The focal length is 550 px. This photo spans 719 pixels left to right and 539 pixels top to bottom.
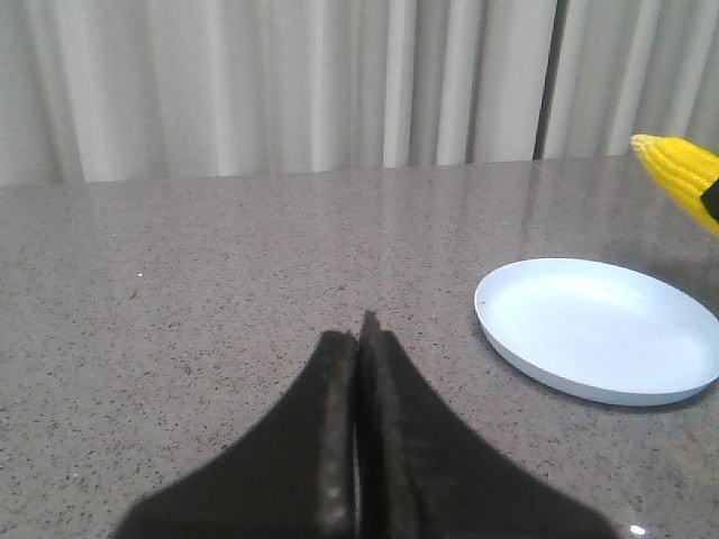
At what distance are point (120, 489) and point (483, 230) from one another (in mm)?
440

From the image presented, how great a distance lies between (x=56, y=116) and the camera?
722 mm

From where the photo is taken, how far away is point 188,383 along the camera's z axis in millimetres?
383

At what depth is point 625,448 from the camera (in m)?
0.334

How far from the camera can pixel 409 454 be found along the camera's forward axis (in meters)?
0.073

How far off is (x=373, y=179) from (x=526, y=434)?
19.22 inches

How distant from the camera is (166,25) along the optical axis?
0.696m

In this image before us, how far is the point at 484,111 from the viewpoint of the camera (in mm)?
847

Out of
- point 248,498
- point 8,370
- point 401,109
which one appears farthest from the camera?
point 401,109

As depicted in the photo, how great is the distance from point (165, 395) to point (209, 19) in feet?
1.632

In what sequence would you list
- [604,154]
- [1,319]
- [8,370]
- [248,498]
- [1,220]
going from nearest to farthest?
[248,498] < [8,370] < [1,319] < [1,220] < [604,154]

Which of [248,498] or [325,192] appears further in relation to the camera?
[325,192]

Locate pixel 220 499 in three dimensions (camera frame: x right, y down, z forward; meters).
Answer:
(-0.015, 0.028, 0.062)

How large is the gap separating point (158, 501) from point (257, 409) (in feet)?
1.027

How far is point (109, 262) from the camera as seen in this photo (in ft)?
1.785

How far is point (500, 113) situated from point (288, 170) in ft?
1.092

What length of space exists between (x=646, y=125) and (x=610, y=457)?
0.725 m

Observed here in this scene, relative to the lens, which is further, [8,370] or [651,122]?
[651,122]

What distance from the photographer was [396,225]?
63.2 centimetres

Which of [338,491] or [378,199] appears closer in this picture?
[338,491]

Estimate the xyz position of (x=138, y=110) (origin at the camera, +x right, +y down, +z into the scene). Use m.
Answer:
(-0.293, -0.177, 0.732)

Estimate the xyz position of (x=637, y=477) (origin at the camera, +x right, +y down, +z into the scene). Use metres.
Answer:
(0.157, 0.132, 0.315)

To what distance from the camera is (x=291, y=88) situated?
0.763m
